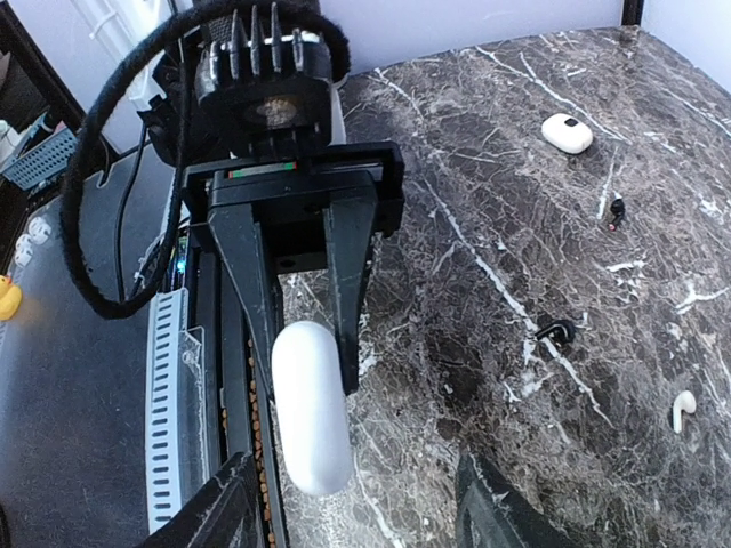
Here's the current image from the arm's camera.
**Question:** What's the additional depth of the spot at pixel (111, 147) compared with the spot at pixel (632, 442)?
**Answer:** 360 millimetres

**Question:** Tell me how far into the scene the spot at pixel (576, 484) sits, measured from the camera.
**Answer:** 207 millimetres

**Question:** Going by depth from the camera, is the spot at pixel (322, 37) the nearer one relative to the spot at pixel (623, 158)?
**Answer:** Yes

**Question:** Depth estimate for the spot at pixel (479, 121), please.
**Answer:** 411 millimetres

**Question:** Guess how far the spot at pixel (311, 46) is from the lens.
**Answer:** 84 millimetres

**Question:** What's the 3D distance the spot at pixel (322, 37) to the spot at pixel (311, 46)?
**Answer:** 12 millimetres

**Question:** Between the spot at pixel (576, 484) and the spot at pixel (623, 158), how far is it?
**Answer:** 325 millimetres

